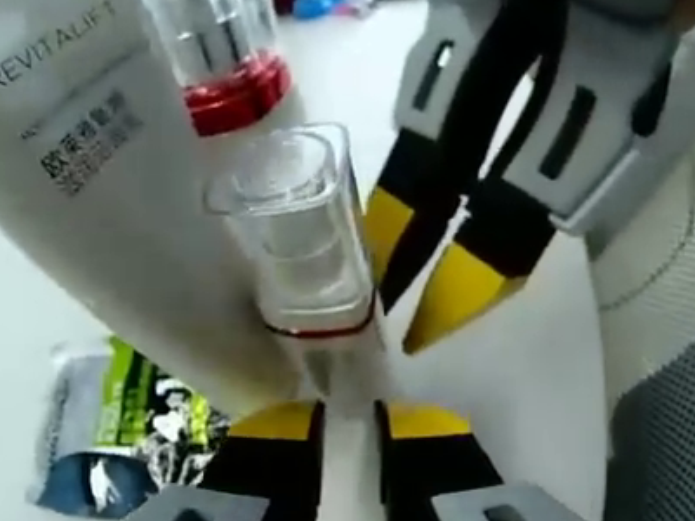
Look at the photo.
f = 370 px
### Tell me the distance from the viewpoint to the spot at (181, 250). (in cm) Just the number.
7.0

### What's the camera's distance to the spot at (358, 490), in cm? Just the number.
13.0

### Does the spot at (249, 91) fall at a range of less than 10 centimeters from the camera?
Yes.

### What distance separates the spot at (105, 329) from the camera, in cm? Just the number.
20.4

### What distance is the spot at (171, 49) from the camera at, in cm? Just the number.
7.2

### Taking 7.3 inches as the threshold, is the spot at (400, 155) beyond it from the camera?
No.

